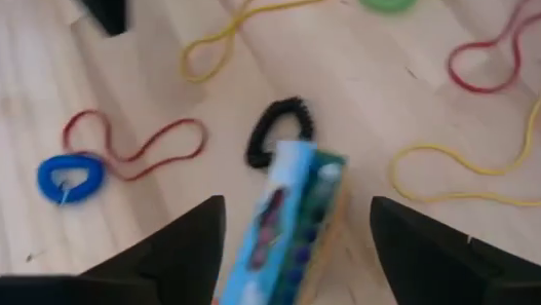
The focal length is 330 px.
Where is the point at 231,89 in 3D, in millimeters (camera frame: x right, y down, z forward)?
(-30, -48, 257)

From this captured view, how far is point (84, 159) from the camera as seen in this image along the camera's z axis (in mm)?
266

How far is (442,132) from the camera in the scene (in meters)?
0.210

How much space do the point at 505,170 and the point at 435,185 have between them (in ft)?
0.131

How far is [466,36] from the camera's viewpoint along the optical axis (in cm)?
22.2

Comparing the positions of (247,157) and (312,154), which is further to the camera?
(247,157)

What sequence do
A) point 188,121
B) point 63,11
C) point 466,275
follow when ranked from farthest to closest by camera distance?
point 63,11 > point 188,121 > point 466,275

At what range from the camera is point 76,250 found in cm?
25.7

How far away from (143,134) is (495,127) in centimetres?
24.9

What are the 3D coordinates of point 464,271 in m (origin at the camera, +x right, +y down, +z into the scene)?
(0.037, 0.023, 0.063)

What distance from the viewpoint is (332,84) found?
0.778 feet

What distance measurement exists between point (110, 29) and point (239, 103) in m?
0.107

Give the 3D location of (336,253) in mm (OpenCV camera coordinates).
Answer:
(42, 64, 209)

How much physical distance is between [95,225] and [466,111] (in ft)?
0.912

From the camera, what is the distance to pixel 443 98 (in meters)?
0.216

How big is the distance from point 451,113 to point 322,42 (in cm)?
10.2

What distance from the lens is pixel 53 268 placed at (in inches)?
10.16

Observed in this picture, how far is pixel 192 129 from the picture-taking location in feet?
0.843

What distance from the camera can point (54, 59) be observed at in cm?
31.3

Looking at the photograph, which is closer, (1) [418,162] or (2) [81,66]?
(1) [418,162]

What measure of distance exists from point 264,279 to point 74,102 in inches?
10.33

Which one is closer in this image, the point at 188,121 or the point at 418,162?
the point at 418,162

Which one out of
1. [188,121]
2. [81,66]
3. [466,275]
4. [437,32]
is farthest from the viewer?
[81,66]
